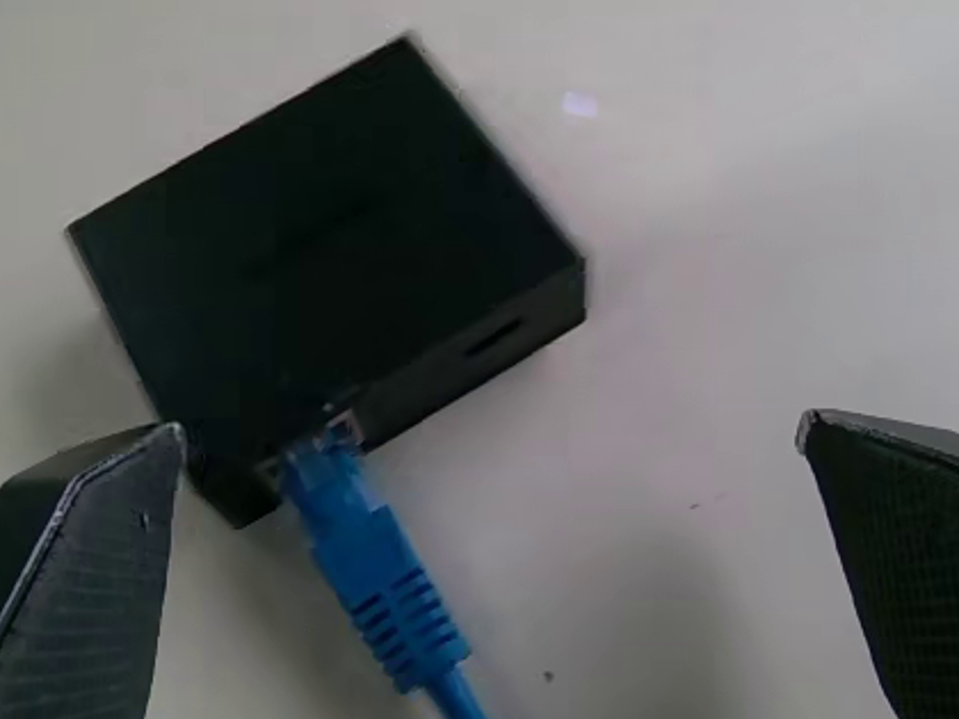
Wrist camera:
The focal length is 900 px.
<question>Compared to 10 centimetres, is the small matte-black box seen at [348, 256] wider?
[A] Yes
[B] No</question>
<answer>[B] No</answer>
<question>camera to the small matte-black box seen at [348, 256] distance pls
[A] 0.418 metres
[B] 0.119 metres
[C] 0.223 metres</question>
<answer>[B] 0.119 metres</answer>
